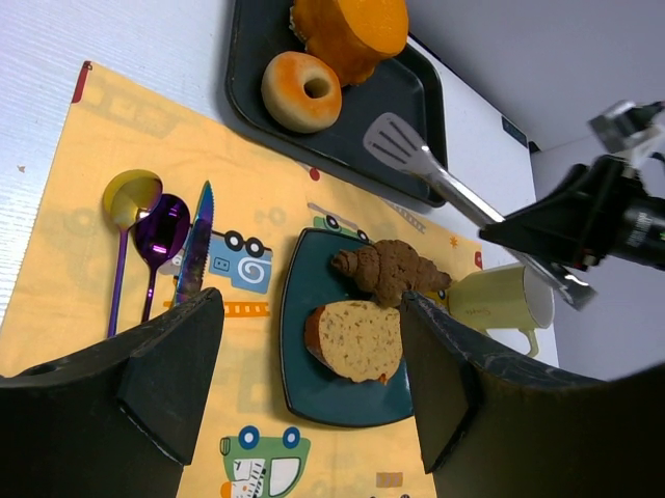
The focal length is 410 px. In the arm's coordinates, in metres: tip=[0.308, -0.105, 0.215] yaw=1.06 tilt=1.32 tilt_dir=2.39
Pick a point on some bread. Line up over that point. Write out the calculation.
Bread: pixel (354, 337)
Going straight down, the gripper lands at: (132, 345)
Offset right in the picture ~ 0.187 m
Offset up in the picture ~ 0.019 m
Picture right, in the arm's axes = (cos(yaw), sin(yaw)) = (cos(1.06), sin(1.06)) = (0.489, 0.872)
Picture up, in the arm's axes = (-sin(yaw), cos(yaw)) = (-0.872, 0.489)
Move = offset right * picture right + offset up * picture up = 0.187 * (0.489, 0.872) + 0.019 * (-0.872, 0.489) = (0.075, 0.172) m
Target = tip + move = (0.308, -0.105) + (0.075, 0.172) = (0.383, 0.067) m
Distance to move = sqrt(0.075**2 + 0.172**2) = 0.188 m
Lined up already (within 0.02 m)? 0.188 >= 0.02, so no
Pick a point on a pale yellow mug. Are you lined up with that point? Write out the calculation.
Pale yellow mug: pixel (504, 296)
Going straight down, the gripper lands at: (132, 345)
Offset right in the picture ~ 0.378 m
Offset up in the picture ~ 0.078 m
Picture right, in the arm's axes = (cos(yaw), sin(yaw)) = (cos(1.06), sin(1.06)) = (0.489, 0.872)
Picture up, in the arm's axes = (-sin(yaw), cos(yaw)) = (-0.872, 0.489)
Move = offset right * picture right + offset up * picture up = 0.378 * (0.489, 0.872) + 0.078 * (-0.872, 0.489) = (0.117, 0.368) m
Target = tip + move = (0.308, -0.105) + (0.117, 0.368) = (0.425, 0.263) m
Distance to move = sqrt(0.117**2 + 0.368**2) = 0.386 m
Lined up (within 0.02 m)? 0.386 >= 0.02, so no
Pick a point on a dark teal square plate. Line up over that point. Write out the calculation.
Dark teal square plate: pixel (319, 396)
Going straight down, the gripper lands at: (132, 345)
Offset right in the picture ~ 0.158 m
Offset up in the picture ~ -0.034 m
Picture right, in the arm's axes = (cos(yaw), sin(yaw)) = (cos(1.06), sin(1.06)) = (0.489, 0.872)
Picture up, in the arm's axes = (-sin(yaw), cos(yaw)) = (-0.872, 0.489)
Move = offset right * picture right + offset up * picture up = 0.158 * (0.489, 0.872) + (-0.034) * (-0.872, 0.489) = (0.107, 0.121) m
Target = tip + move = (0.308, -0.105) + (0.107, 0.121) = (0.415, 0.016) m
Distance to move = sqrt(0.107**2 + 0.121**2) = 0.162 m
Lined up already (within 0.02 m)? 0.162 >= 0.02, so no
